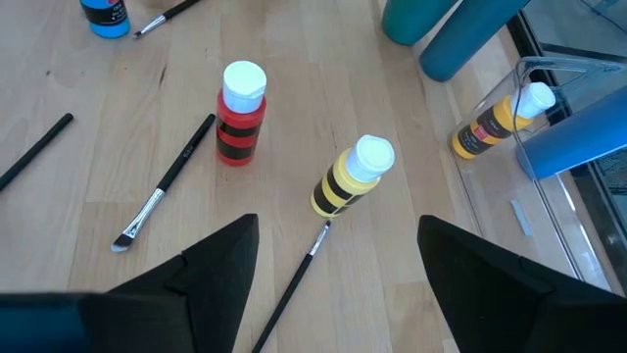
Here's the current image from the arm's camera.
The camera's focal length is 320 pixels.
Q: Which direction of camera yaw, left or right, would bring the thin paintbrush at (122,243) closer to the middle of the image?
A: left
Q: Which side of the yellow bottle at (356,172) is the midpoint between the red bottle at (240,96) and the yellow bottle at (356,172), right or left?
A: left
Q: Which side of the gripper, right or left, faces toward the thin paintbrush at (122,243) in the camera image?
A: left
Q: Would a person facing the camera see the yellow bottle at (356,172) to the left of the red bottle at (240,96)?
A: yes
